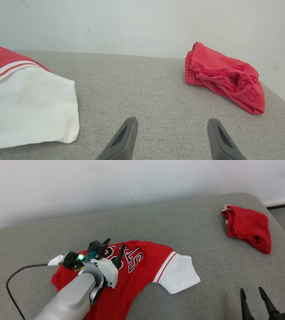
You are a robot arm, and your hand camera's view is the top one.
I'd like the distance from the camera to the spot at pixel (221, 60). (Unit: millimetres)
340mm
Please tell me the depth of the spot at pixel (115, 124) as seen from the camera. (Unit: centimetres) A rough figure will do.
22cm
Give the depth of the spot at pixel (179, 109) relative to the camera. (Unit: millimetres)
255mm
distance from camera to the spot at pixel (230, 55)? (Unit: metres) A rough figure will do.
0.66m
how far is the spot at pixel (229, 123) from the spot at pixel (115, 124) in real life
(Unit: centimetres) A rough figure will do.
16cm
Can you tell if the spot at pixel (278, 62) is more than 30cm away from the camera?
Yes
